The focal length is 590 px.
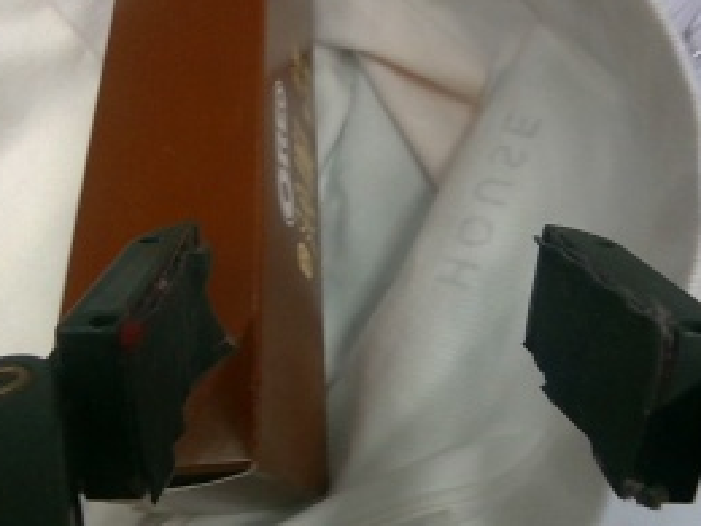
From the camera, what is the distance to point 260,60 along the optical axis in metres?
0.145

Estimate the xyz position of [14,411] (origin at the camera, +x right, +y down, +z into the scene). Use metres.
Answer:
(-0.036, 0.016, 0.060)

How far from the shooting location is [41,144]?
8.11 inches

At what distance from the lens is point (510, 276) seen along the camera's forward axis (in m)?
0.149

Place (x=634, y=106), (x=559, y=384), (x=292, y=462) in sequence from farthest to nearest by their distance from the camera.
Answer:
(x=634, y=106), (x=292, y=462), (x=559, y=384)

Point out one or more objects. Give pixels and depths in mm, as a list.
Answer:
- box (190,128): 140 mm

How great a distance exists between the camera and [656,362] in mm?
71

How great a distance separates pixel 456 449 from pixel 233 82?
104mm

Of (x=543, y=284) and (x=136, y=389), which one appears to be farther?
(x=543, y=284)

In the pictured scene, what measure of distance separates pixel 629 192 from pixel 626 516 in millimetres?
92

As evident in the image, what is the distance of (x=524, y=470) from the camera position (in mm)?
133

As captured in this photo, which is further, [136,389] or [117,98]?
[117,98]

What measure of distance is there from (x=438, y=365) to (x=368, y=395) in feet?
0.062

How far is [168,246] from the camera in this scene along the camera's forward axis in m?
0.087

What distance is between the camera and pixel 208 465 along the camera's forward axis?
10.1 centimetres

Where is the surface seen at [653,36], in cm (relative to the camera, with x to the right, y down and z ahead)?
(6.7, -5.0, 13.1)

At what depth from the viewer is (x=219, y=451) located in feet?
0.331

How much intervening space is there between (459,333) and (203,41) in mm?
101
